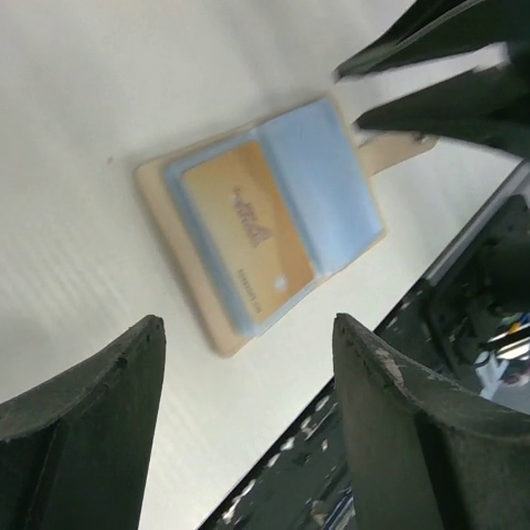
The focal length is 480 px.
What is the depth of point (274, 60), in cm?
28.5
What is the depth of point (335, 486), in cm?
28.6
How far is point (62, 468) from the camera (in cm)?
6.8
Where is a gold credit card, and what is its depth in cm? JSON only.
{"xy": [231, 187], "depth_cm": 23.6}
